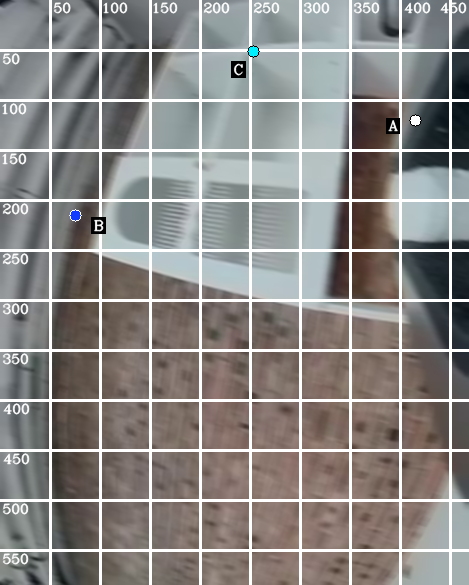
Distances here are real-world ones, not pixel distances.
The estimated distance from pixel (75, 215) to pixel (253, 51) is 121.7 cm.
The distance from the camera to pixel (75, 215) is 125.9 cm.
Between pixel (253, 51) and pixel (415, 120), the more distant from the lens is pixel (253, 51).
